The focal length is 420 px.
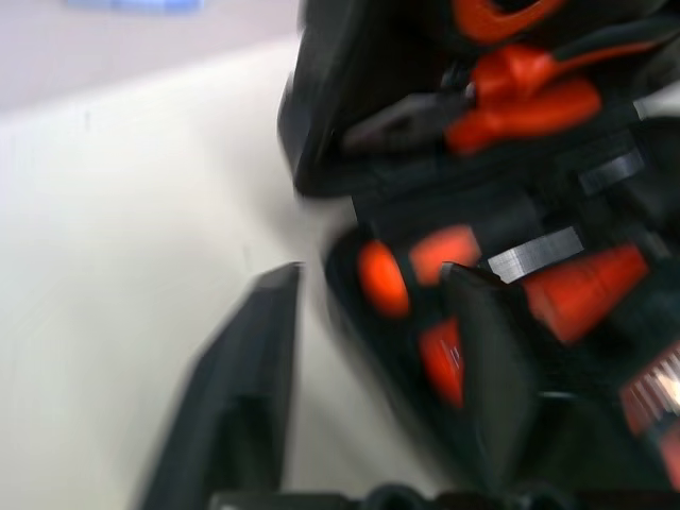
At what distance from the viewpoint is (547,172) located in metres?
0.175

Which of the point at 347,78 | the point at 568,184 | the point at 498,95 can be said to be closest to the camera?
the point at 347,78

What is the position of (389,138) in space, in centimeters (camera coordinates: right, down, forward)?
(1.8, -4.2, 15.2)

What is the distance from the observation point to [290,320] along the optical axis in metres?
0.080

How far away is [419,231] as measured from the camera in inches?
6.16

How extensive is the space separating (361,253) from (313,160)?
0.039 metres

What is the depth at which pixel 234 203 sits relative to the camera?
195mm

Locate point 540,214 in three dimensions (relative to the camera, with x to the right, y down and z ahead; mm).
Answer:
(81, -17, 168)

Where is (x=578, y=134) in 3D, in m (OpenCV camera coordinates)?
(0.104, -0.053, 0.181)

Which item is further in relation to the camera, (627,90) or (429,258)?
(627,90)

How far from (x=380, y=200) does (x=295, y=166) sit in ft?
0.124

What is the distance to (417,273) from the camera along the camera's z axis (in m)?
0.148

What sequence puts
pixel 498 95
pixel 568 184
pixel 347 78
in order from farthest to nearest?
pixel 568 184, pixel 498 95, pixel 347 78

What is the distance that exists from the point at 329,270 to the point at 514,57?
0.093 m

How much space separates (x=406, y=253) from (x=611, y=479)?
9.5cm

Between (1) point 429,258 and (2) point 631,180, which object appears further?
(2) point 631,180

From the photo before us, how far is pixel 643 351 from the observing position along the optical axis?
142 mm

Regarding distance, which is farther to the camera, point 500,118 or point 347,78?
point 500,118

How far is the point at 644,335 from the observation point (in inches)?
5.73

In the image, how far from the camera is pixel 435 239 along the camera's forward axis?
0.508 feet

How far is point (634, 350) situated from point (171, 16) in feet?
1.256

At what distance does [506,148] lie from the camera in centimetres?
17.3

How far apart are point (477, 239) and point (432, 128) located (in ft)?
0.147
